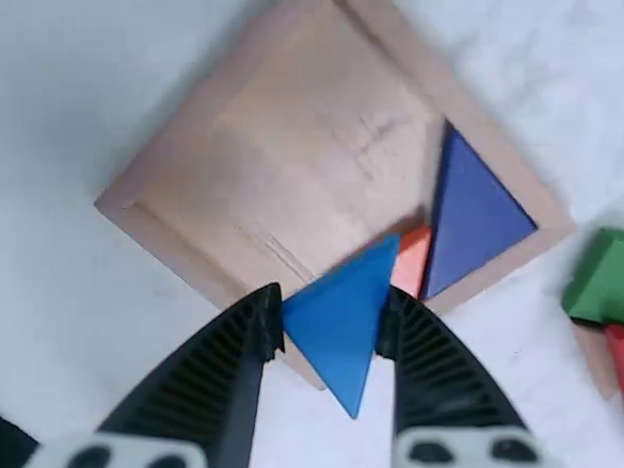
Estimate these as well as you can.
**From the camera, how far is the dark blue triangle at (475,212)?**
16.3cm.

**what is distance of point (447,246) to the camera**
17.0cm.

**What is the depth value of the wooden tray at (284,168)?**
16.7cm.

